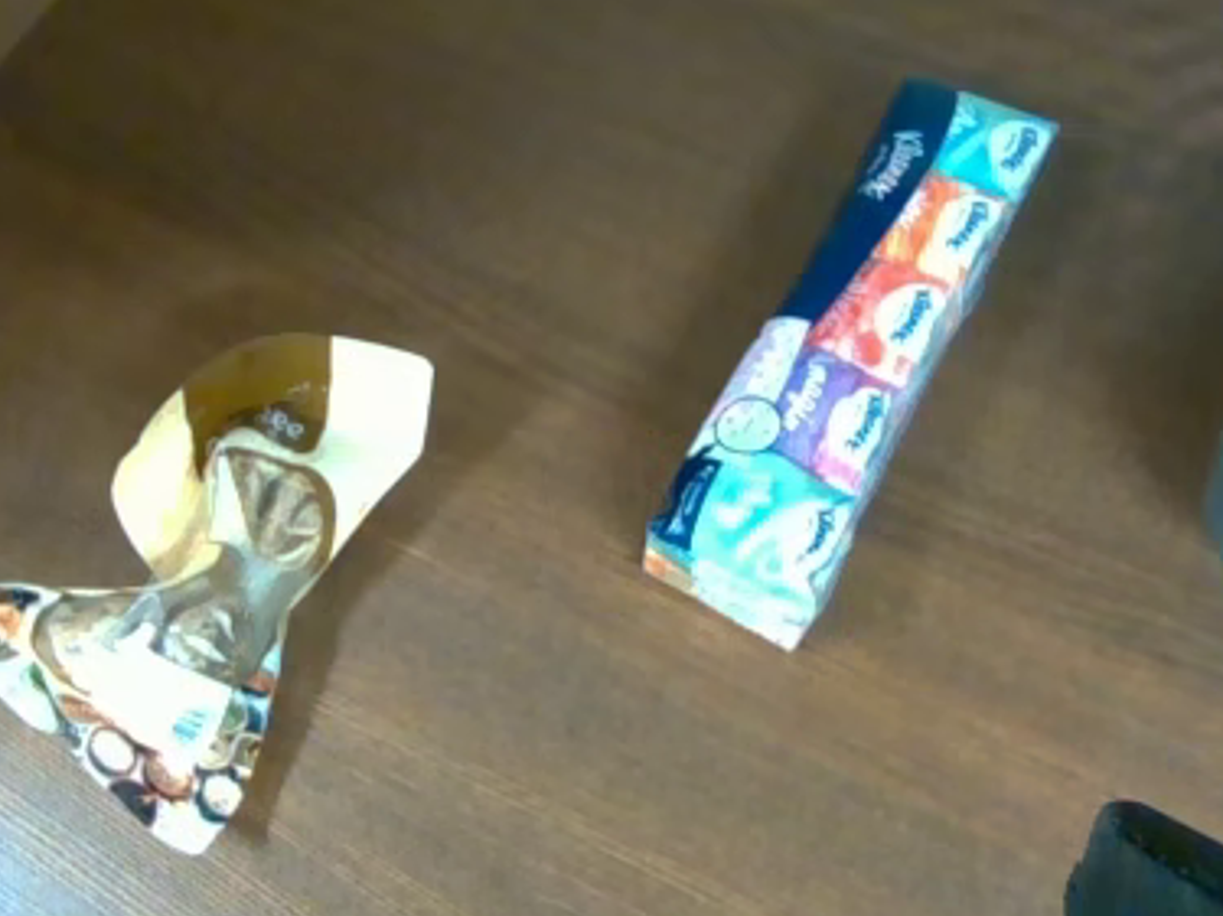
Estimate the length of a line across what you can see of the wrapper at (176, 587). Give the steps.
Physical size ≈ 20.0 cm
Edge pixels: (52, 734), (382, 346)
Size in pixels = √((382 - 52)² + (734 - 346)²) = 509 px
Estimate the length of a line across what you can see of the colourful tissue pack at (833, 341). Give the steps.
Physical size ≈ 6.4 cm
Edge pixels: (778, 313), (920, 387)
Size in pixels = √((920 - 778)² + (387 - 313)²) = 160 px
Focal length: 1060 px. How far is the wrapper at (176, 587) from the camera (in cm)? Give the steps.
Depth = focal length · physical size / size in pixels = 1060 · 20.0 / 509 = 41.7 cm
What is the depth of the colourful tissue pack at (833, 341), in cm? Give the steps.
Depth = focal length · physical size / size in pixels = 1060 · 6.4 / 160 = 42.4 cm
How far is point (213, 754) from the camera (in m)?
0.419
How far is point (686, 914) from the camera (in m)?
0.407
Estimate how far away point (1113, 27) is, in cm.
56.5
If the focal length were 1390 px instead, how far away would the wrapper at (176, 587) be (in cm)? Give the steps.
Depth = focal length · physical size / size in pixels = 1390 · 20.0 / 509 = 54.6 cm
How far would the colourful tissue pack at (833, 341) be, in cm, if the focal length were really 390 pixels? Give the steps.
Depth = focal length · physical size / size in pixels = 390 · 6.4 / 160 = 15.6 cm
